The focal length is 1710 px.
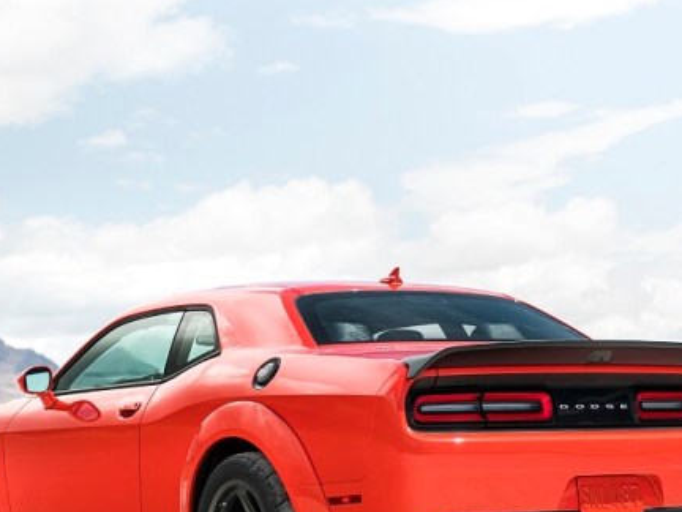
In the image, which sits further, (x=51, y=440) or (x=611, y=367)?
(x=51, y=440)

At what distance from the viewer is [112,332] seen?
357 inches

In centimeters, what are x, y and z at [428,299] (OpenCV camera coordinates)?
(43, 21, 834)

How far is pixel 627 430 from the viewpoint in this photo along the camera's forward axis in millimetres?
7216

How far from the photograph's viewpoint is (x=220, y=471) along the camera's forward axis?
7.46 meters

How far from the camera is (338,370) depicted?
7.07 m

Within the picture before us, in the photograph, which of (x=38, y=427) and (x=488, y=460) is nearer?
(x=488, y=460)

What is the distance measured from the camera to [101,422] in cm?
844

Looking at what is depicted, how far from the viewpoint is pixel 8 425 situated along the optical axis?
9.38 meters

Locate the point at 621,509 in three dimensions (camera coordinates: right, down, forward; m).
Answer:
(1.17, 1.06, 7.14)

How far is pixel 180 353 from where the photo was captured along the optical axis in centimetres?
825

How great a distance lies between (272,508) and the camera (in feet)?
23.4

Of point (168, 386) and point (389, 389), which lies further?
point (168, 386)

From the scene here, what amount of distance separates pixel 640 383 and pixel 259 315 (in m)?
1.76

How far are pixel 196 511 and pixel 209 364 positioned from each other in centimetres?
68

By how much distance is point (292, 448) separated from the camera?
7082mm

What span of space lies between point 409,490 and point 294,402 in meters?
0.72

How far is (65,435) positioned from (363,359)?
234cm

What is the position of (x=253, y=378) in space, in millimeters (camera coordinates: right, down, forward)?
(-383, 535, 7455)

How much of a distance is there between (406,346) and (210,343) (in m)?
1.16

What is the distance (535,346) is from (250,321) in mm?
1536
